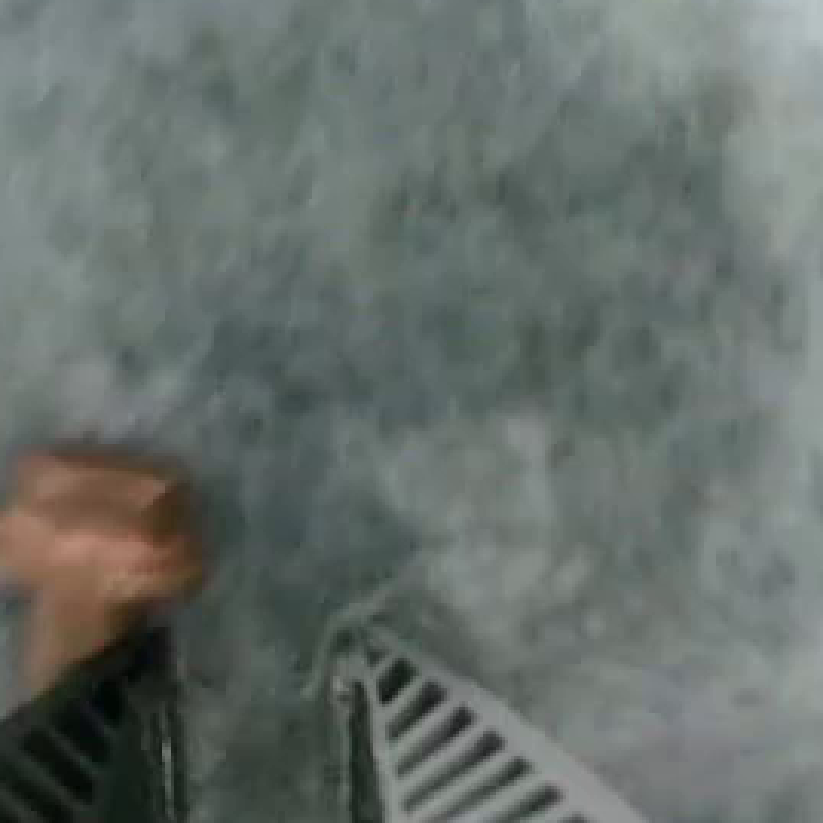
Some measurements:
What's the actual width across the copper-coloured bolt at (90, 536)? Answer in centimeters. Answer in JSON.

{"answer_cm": 1.6}

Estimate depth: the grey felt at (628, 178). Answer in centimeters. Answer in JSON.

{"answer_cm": 11.1}

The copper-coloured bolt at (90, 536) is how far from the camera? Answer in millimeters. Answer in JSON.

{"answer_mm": 110}

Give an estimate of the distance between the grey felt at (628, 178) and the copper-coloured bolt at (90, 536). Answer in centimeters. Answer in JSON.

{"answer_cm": 5.2}

